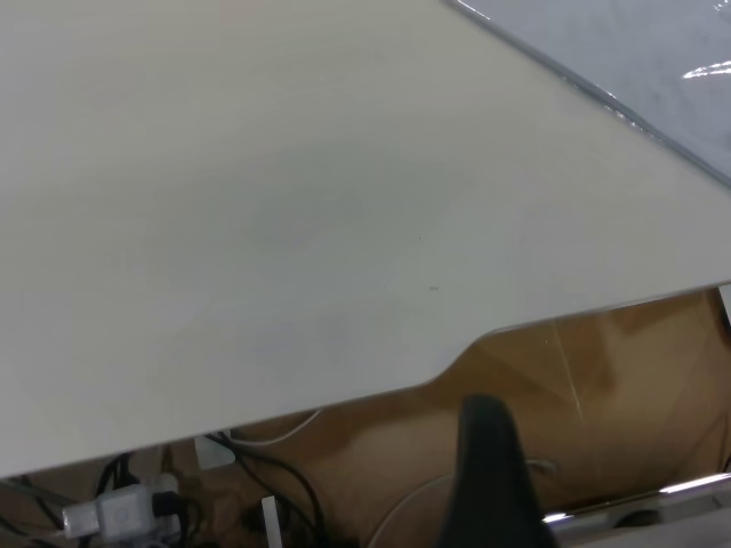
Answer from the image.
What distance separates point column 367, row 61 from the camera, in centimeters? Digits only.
49.8
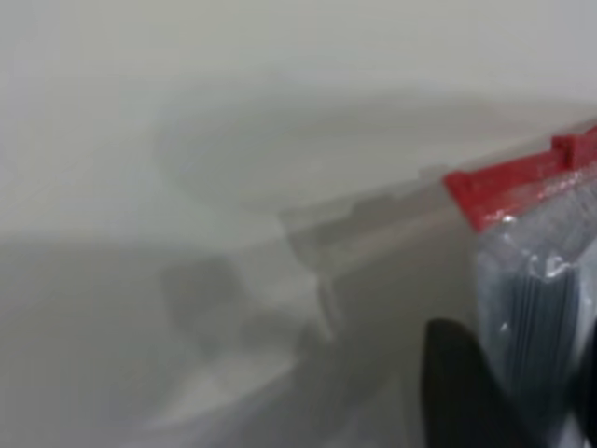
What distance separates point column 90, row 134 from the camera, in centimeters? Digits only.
11.6
